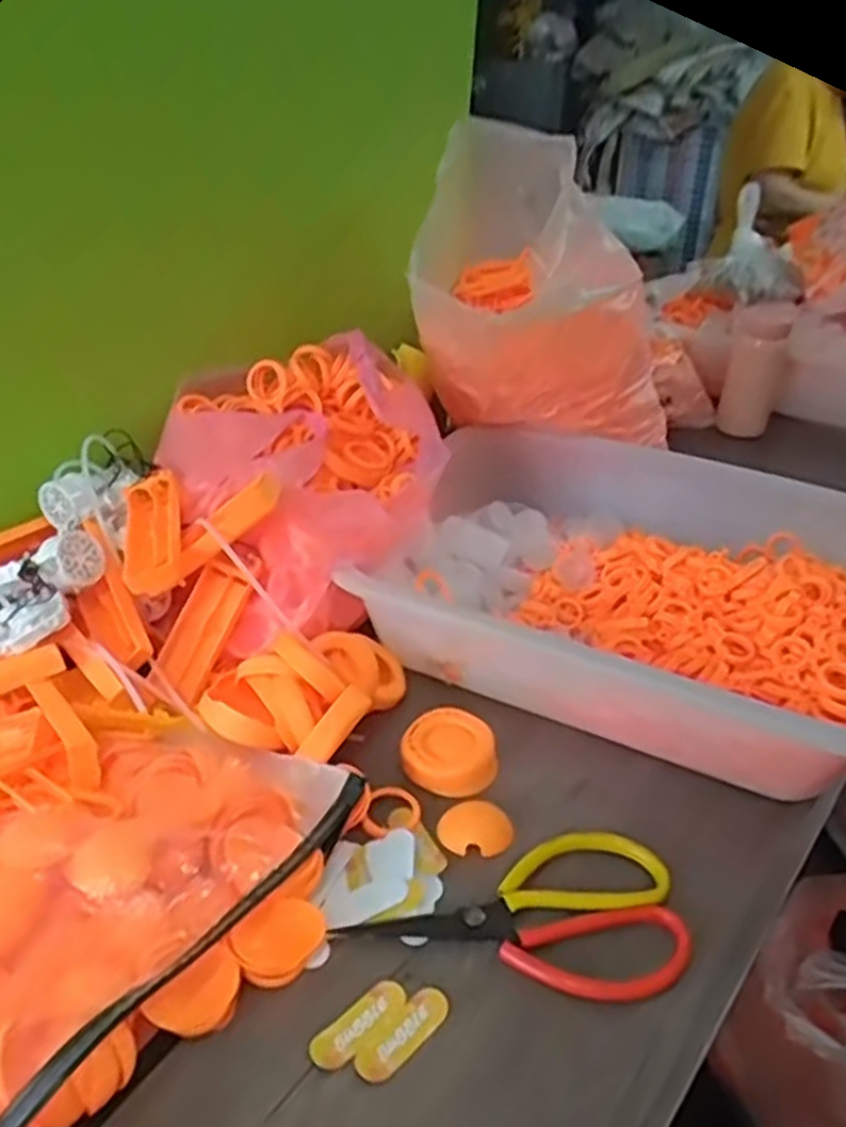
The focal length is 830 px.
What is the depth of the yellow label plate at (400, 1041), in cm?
38.2
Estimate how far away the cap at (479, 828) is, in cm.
47.9
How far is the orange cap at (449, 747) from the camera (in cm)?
52.0
